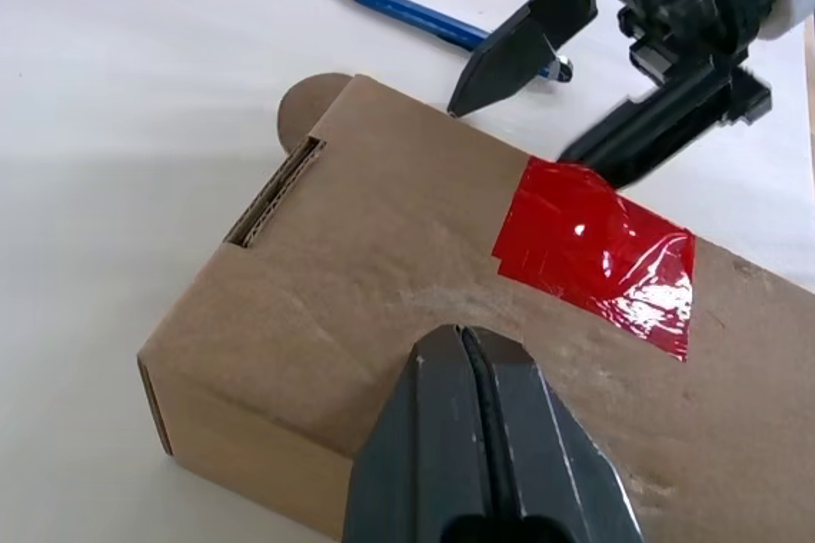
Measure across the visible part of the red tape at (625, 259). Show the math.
True size ≈ 4.6 cm
Opposite edges: (511, 206), (692, 291)
Size in the image = √((692 - 511)² + (291 - 206)²) = 200 px
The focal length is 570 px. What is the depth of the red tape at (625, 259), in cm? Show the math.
Distance from the camera = focal length × true size / size in the image = 570 × 4.6 / 200 = 13.1 cm
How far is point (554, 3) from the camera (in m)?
0.218
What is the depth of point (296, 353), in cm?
9.6
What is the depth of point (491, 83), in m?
0.231
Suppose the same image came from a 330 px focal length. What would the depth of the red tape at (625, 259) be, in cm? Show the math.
Distance from the camera = focal length × true size / size in the image = 330 × 4.6 / 200 = 7.6 cm
